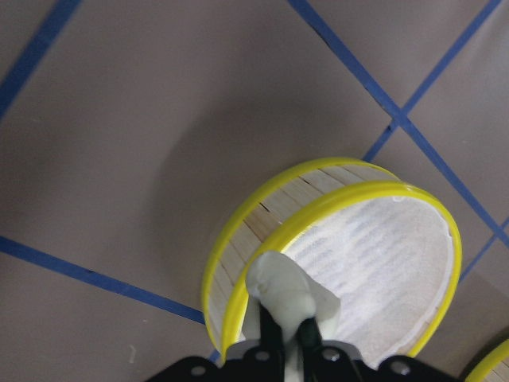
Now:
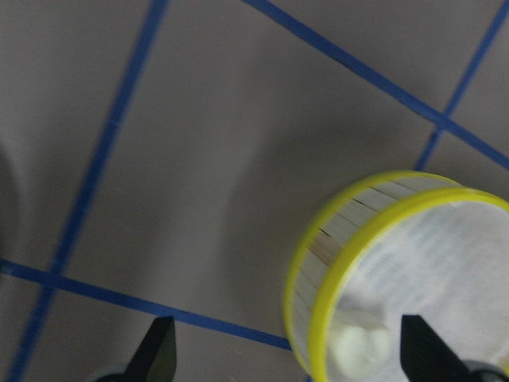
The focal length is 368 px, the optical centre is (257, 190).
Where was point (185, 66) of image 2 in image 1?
out of view
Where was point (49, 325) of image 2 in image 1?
out of view
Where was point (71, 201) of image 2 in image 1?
out of view
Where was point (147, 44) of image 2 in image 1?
out of view
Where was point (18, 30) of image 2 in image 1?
out of view
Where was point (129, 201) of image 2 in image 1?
out of view
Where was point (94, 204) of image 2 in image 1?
out of view
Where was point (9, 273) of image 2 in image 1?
out of view
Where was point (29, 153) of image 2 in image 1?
out of view
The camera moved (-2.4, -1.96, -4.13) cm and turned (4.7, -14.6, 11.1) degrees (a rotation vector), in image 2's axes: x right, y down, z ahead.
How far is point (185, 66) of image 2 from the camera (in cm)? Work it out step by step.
Match in image 1: out of view, so can't triangulate
Estimated depth ≈ 25.7 cm
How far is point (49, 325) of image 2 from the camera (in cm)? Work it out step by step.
Match in image 1: out of view, so can't triangulate
Estimated depth ≈ 27.3 cm
